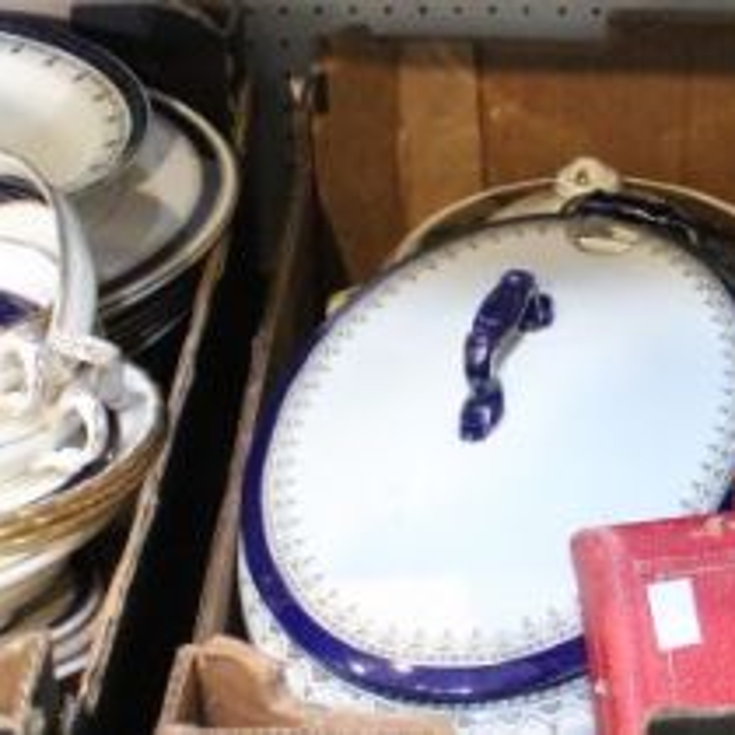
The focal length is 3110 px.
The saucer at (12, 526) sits 128 centimeters from the camera.
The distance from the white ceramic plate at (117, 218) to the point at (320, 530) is 24 centimeters.
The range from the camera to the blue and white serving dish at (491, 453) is 137 centimeters.
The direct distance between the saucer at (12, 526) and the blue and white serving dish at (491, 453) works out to 21 centimeters.
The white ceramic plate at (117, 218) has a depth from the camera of 151 centimeters.
